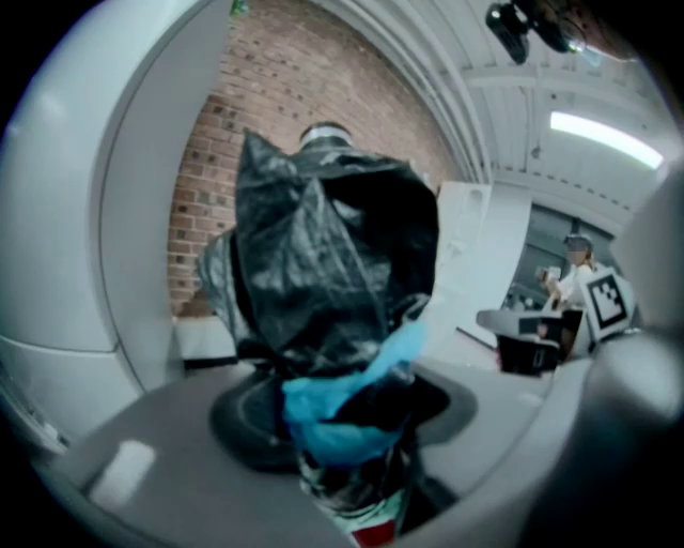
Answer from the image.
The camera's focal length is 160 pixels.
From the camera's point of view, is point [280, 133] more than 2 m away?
no
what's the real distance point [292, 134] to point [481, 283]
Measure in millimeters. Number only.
2643
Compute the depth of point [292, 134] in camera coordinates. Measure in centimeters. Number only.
64.4
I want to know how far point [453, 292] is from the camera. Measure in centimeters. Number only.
164.0
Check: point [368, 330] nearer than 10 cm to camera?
yes
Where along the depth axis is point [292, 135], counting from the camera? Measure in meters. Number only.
0.647
